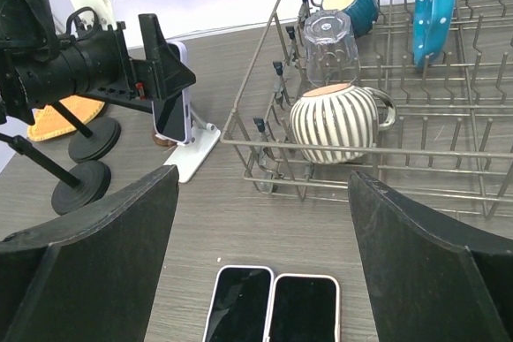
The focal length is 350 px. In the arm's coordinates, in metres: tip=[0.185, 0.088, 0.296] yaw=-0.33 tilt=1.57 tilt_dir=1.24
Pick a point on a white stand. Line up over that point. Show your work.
White stand: at (189, 155)
Where the gripper would land: (356, 322)
Offset right in the image ≈ -0.231 m
Offset up in the image ≈ 0.262 m
Image right, in the arm's axes = (cos(yaw), sin(yaw)) = (cos(-0.33), sin(-0.33)) = (0.946, -0.324)
Image up, in the arm's axes = (-sin(yaw), cos(yaw)) = (0.324, 0.946)
Move = offset right × image right + offset up × image up = -0.231 × (0.946, -0.324) + 0.262 × (0.324, 0.946) = (-0.134, 0.323) m
New position = tip + move = (0.185, 0.088) + (-0.134, 0.323) = (0.051, 0.411) m
Distance to move = √((-0.134)² + 0.323²) = 0.350 m
Lined up to begin with (within 0.02 m)? 0.350 ≥ 0.02, so no
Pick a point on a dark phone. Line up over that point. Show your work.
Dark phone: at (242, 293)
Where the gripper would land: (356, 322)
Offset right in the image ≈ -0.124 m
Offset up in the image ≈ 0.036 m
Image right, in the arm's axes = (cos(yaw), sin(yaw)) = (cos(-0.33), sin(-0.33)) = (0.946, -0.324)
Image up, in the arm's axes = (-sin(yaw), cos(yaw)) = (0.324, 0.946)
Move = offset right × image right + offset up × image up = -0.124 × (0.946, -0.324) + 0.036 × (0.324, 0.946) = (-0.106, 0.074) m
New position = tip + move = (0.185, 0.088) + (-0.106, 0.074) = (0.079, 0.162) m
Distance to move = √((-0.106)² + 0.074²) = 0.129 m
Lined up to begin with (within 0.02 m)? 0.129 ≥ 0.02, so no
